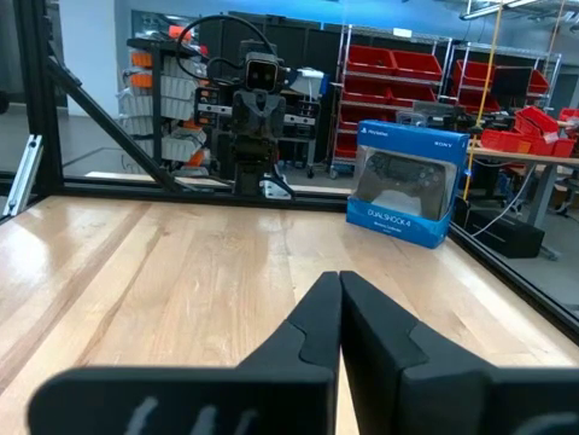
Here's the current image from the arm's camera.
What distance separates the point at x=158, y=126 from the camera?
About 2.57 m
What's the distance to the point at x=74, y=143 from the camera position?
About 3.63 m
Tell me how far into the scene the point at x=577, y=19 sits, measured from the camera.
About 4.47 m
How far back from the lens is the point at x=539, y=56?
About 4.28 m
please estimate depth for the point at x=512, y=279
About 0.52 m
